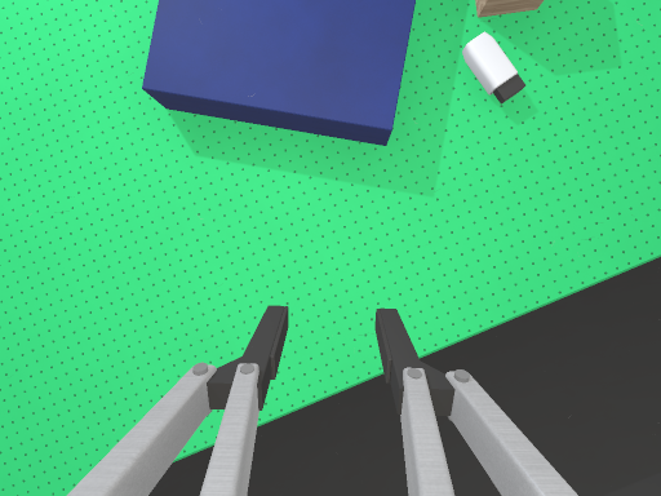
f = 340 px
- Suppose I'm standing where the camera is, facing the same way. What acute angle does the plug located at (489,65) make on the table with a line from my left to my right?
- Approx. 56 deg.
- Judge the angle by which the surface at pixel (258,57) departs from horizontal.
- Approx. 0 deg.
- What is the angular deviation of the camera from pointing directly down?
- Approx. 2 deg.
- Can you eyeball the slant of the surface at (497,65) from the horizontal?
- Approx. 0 deg.
